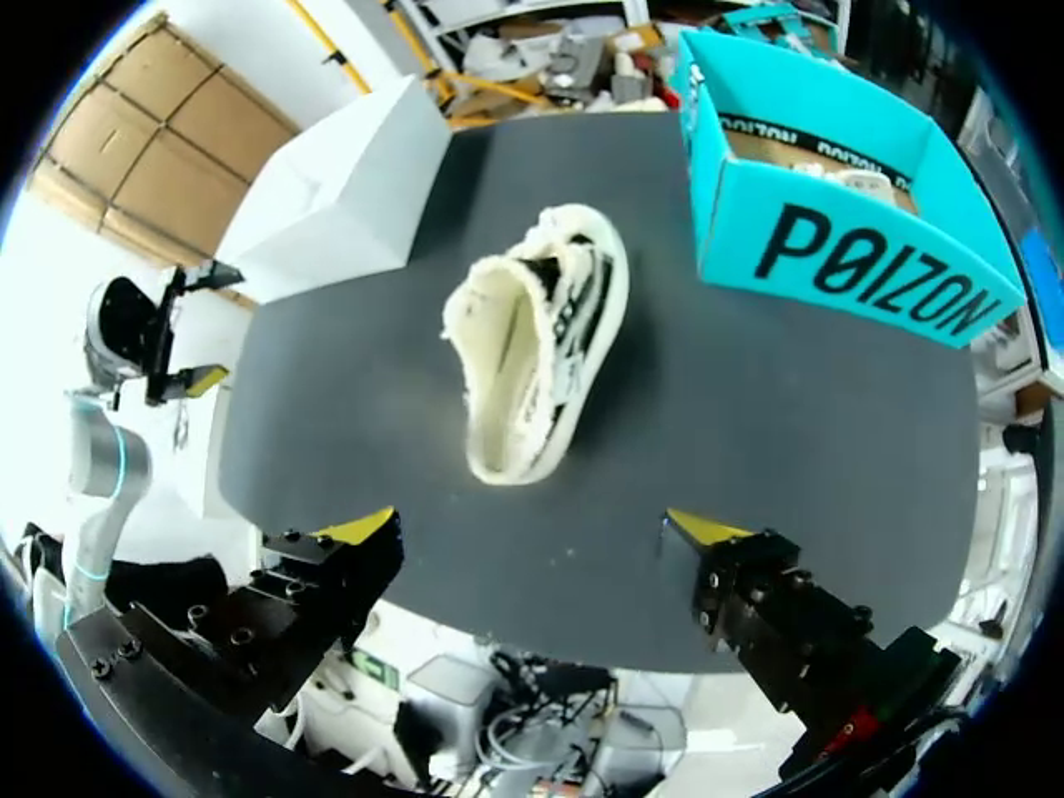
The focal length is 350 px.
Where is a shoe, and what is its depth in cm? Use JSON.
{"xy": [526, 389], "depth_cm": 29.7}
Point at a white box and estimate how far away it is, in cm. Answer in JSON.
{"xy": [330, 211], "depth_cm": 29.2}
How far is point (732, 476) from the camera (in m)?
0.255
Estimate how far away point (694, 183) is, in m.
0.290
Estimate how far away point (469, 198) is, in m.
0.409
